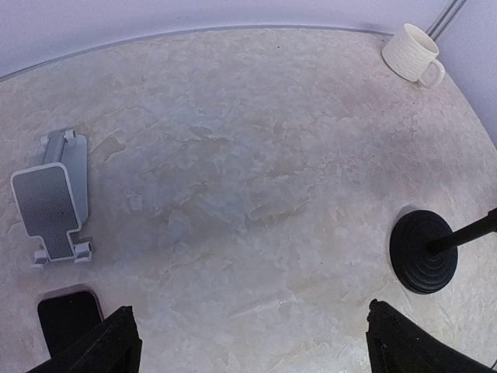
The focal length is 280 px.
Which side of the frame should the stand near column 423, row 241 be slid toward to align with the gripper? left
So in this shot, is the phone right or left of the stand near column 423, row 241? left
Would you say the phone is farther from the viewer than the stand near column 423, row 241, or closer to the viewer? closer
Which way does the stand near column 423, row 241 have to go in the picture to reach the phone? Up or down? down
